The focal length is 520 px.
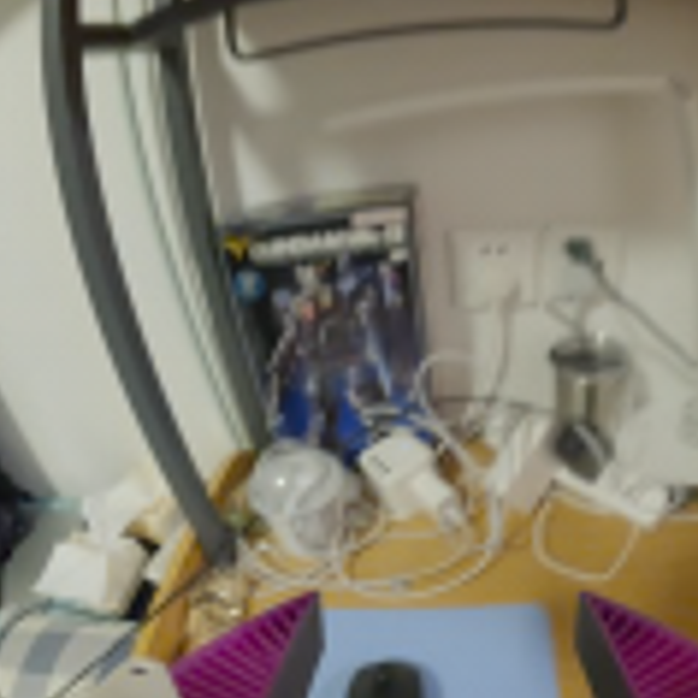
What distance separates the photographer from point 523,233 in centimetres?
50.3

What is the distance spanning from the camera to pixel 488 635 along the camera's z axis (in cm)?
37.4

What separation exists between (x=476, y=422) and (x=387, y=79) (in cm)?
40.3

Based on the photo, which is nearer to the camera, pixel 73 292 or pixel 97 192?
pixel 97 192

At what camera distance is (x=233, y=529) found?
518 millimetres

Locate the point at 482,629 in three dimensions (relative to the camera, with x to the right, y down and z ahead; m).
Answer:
(0.106, 0.237, 0.381)

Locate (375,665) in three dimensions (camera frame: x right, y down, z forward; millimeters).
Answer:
(12, 237, 339)

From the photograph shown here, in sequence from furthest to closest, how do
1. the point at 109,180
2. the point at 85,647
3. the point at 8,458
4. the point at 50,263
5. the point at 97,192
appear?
1. the point at 8,458
2. the point at 50,263
3. the point at 109,180
4. the point at 85,647
5. the point at 97,192

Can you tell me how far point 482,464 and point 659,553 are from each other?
0.23m

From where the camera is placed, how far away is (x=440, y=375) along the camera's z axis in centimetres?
60.4

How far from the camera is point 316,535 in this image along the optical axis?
0.48 meters

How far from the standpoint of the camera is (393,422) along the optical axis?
1.812 feet

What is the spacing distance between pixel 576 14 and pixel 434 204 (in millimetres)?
249

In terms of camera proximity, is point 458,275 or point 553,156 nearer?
point 553,156

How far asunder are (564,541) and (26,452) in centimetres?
95.2

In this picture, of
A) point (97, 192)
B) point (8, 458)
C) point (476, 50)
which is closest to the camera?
point (97, 192)

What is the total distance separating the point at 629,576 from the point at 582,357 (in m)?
0.23

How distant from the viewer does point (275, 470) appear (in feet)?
1.57

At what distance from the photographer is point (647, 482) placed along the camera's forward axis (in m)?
0.43

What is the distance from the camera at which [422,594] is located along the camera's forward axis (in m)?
0.43

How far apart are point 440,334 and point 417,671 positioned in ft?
1.19

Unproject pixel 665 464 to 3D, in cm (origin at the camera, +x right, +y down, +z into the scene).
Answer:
(33.7, 12.0, 47.1)

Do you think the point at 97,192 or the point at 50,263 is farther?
the point at 50,263
